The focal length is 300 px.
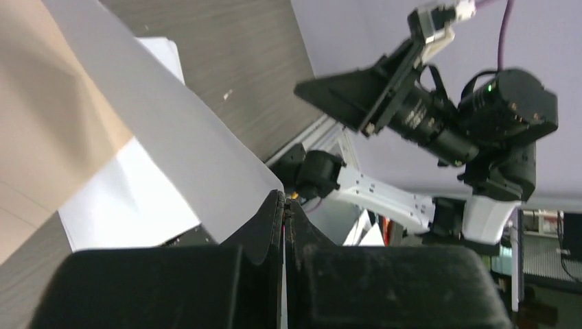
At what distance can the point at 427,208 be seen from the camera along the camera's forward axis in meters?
0.541

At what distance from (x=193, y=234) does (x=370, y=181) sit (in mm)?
326

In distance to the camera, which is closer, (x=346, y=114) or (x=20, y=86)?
(x=346, y=114)

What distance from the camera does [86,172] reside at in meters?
0.378

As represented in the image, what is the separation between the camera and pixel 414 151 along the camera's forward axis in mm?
765

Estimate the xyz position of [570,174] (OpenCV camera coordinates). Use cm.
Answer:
(56.4, 1.9, 59.2)

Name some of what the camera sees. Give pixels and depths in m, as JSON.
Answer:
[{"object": "folder", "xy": [41, 123], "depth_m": 0.344}]

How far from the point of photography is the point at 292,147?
681 millimetres

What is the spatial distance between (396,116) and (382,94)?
0.139 feet

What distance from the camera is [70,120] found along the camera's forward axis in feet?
1.199

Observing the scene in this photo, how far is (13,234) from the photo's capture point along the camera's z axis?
0.325 m

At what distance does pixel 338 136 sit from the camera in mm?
826

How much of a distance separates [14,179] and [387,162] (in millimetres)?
763

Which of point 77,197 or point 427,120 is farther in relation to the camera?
point 77,197

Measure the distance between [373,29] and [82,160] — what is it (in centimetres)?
60.2

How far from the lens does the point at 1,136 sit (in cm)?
31.9

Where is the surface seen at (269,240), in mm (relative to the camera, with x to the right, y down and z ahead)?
(-6, 22, 87)

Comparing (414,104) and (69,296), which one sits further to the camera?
(414,104)
